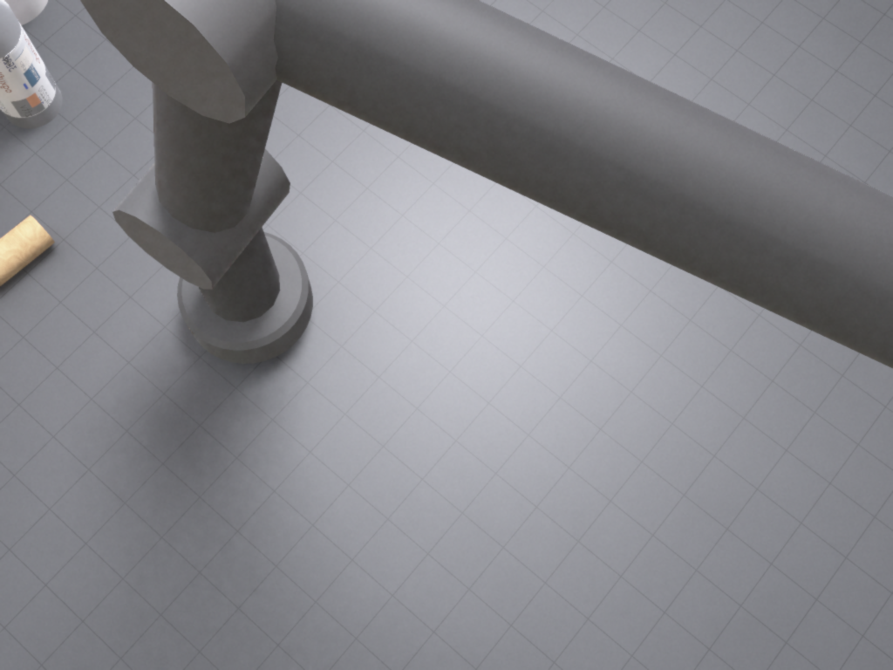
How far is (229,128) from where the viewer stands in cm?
41.4

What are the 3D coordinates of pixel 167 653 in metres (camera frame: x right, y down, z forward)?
(-0.174, 0.199, 0.648)

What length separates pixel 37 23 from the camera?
81.4 centimetres

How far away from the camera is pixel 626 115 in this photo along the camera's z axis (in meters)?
0.325

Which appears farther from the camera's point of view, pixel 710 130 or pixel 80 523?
pixel 80 523

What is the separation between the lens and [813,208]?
12.88 inches

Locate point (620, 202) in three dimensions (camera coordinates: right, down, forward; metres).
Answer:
(0.056, -0.042, 0.332)

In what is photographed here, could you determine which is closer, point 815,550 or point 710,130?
point 710,130

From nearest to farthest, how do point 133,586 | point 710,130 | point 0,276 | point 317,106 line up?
1. point 710,130
2. point 133,586
3. point 0,276
4. point 317,106

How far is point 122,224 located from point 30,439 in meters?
0.201

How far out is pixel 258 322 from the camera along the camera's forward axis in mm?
689

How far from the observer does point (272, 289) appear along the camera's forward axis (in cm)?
67.9

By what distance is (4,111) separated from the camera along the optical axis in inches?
30.06

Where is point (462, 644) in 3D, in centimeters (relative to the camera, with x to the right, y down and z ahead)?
(1.0, 19.3, 65.1)

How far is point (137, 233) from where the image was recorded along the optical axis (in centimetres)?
57.6

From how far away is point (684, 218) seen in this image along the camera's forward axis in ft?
1.084

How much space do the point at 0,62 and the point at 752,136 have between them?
56.0cm

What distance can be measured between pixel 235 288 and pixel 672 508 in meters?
0.315

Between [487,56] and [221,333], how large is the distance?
0.406 meters

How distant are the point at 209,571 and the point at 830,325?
17.85 inches

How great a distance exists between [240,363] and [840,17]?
0.536 meters

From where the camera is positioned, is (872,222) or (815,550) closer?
(872,222)

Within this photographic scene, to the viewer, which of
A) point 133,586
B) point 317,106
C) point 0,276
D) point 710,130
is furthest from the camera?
point 317,106
